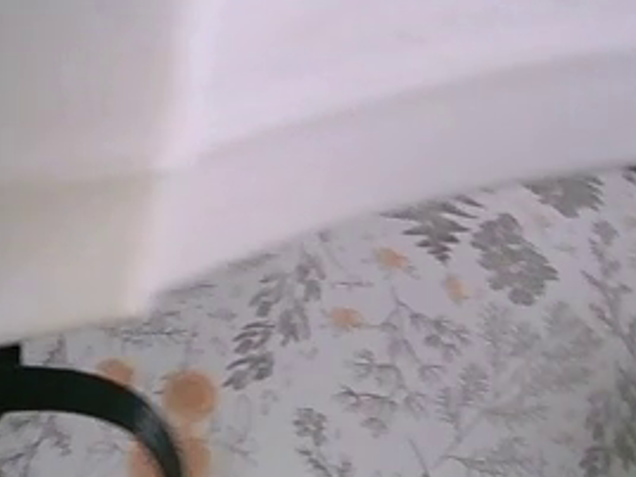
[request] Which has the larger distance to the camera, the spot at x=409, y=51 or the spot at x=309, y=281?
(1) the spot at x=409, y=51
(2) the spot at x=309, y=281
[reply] (2)
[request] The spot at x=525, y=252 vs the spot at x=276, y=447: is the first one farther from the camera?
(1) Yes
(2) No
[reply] (1)
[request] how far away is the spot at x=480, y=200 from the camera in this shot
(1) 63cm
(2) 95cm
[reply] (1)
